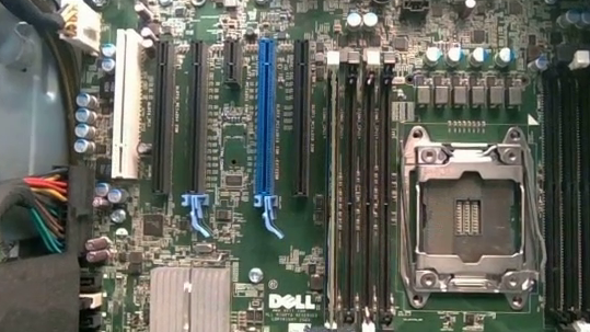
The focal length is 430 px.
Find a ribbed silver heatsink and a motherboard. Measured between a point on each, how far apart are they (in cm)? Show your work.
Ribbed silver heatsink: pixel (191, 305), depth ~ 24.5 cm
Motherboard: pixel (234, 159), depth ~ 25.7 cm
Offset in the image plane ~ 8.7 cm
Depth offset = 25.7 - 24.5 = 1.2 cm
Straight-line distance = sqrt(offset in the image plane**2 + depth offset**2) = sqrt(8.7**2 + 1.2**2) = 8.8 cm
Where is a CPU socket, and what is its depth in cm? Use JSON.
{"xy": [467, 215], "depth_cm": 24.7}
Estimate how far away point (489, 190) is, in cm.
24.6
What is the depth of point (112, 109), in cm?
26.1
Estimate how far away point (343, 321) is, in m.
0.242
